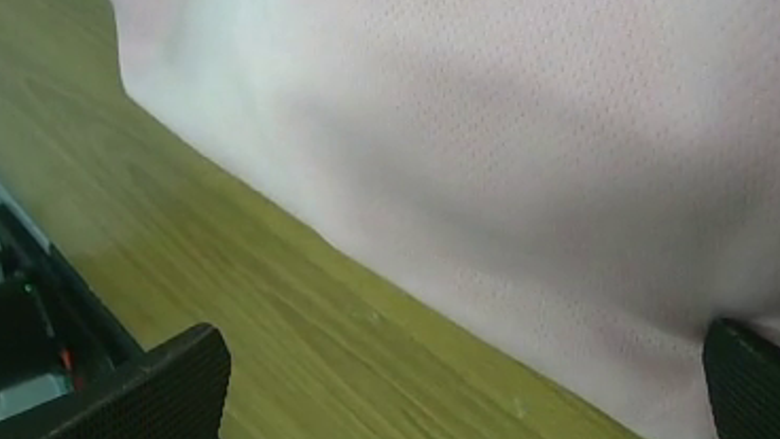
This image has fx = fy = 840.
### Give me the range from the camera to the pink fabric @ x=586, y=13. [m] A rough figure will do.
0.12 m

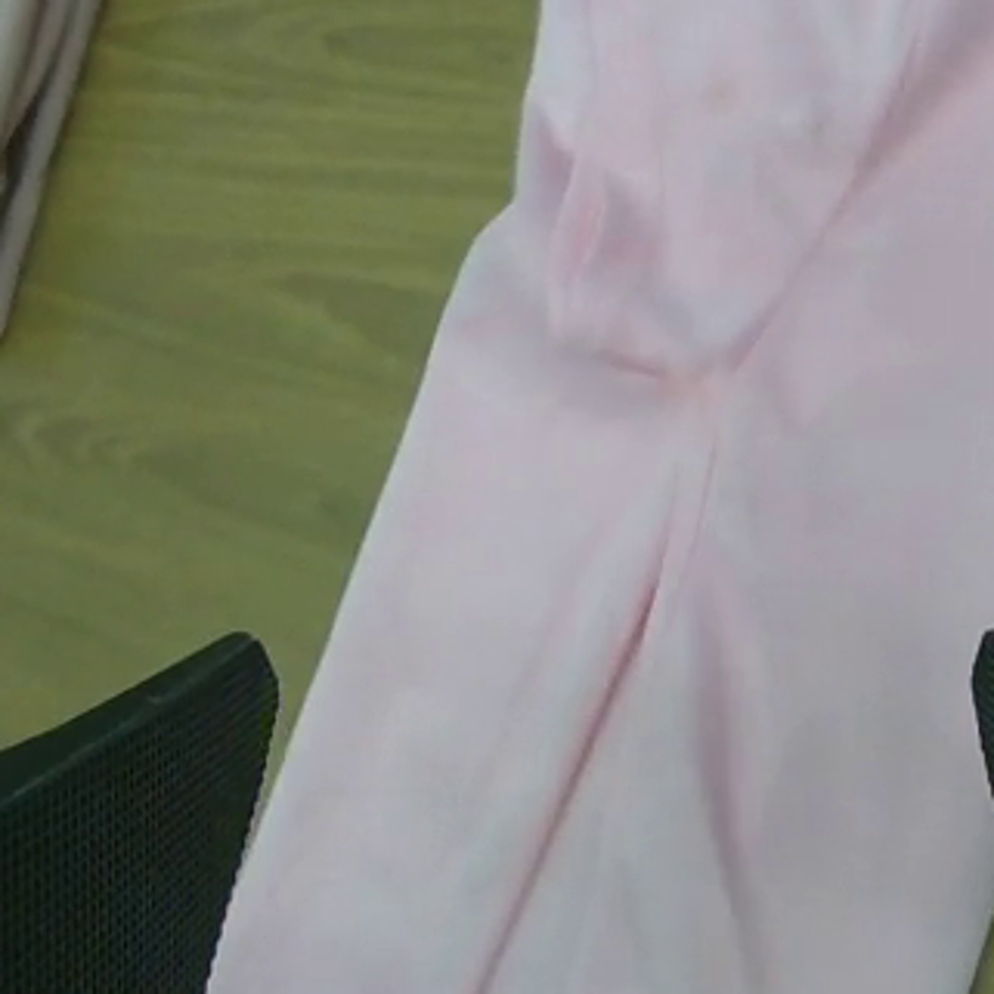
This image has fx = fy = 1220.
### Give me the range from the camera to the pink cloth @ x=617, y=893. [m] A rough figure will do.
0.35 m

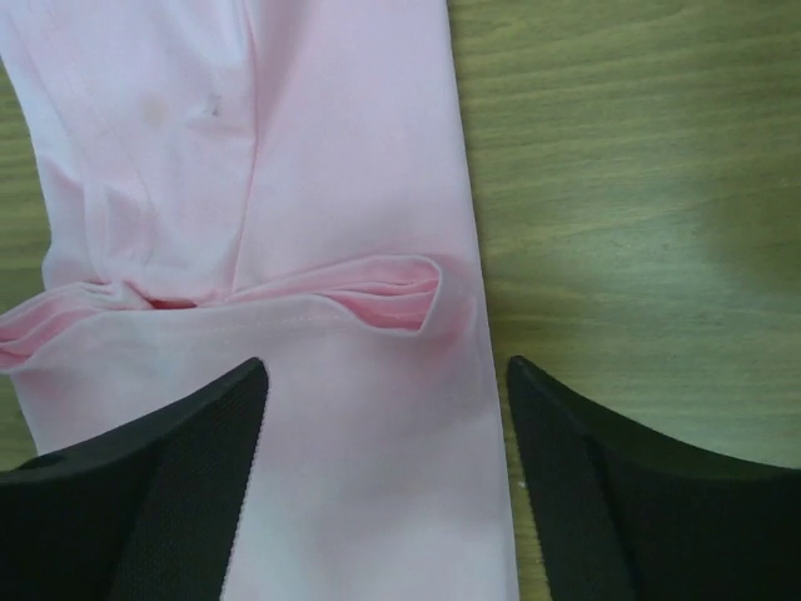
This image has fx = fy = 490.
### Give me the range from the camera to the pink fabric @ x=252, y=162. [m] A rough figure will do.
0.22 m

